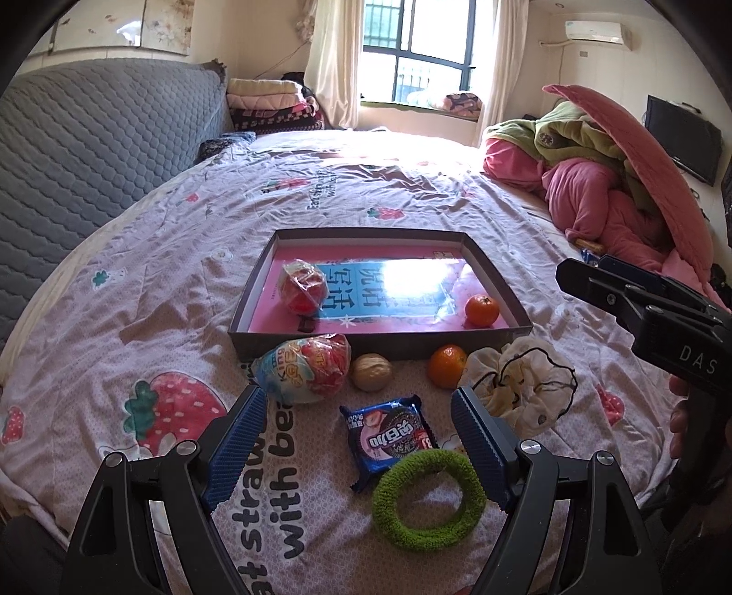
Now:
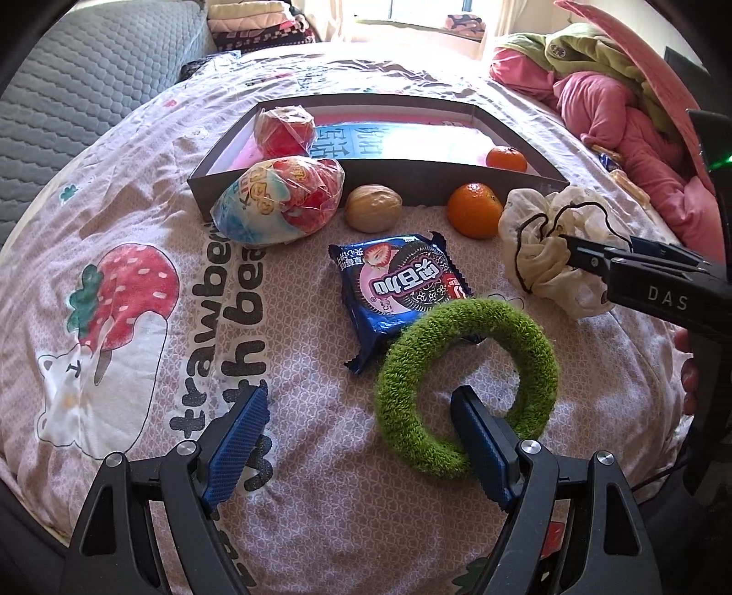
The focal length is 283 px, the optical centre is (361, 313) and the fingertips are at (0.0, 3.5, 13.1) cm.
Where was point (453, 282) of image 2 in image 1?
[422, 435]
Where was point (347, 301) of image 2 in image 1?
[351, 448]
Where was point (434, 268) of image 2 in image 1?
[410, 426]
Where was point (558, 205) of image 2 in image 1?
[504, 361]
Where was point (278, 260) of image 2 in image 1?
[304, 411]
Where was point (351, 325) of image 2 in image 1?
[354, 460]
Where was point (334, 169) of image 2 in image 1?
[343, 345]
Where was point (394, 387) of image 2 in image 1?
[384, 500]
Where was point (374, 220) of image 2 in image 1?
[371, 384]
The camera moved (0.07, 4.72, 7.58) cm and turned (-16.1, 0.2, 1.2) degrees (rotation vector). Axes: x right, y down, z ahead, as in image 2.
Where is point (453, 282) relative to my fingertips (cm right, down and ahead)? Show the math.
Same point in image 1: (422, 435)
Lens distortion: too large to triangulate
Estimated depth ≈ 13.1 cm
Right of the camera ≈ 4.4 cm
Down from the camera ≈ -1.5 cm
Offset = (right, down, depth) - fingertips = (4.4, -1.5, 13.1) - (0.0, 3.5, 13.1) = (4.4, -5.0, 0.0) cm
If I closed now, would that point be between the fingertips? no
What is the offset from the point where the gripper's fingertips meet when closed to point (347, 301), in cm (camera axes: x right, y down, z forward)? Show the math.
Same point in image 1: (351, 448)
Lens distortion: too large to triangulate
Estimated depth ≈ 13.4 cm
Right of the camera = (x - centre x) * depth / focal length = (347 - 361) * 13.4 / 283 = -0.7 cm
Down from the camera = (y - centre y) * depth / focal length = (301 - 313) * 13.4 / 283 = -0.6 cm
Offset = (right, down, depth) - fingertips = (-0.7, -0.6, 13.4) - (0.0, 3.5, 13.1) = (-0.7, -4.1, 0.3) cm
If I closed now, would that point be between the fingertips? no
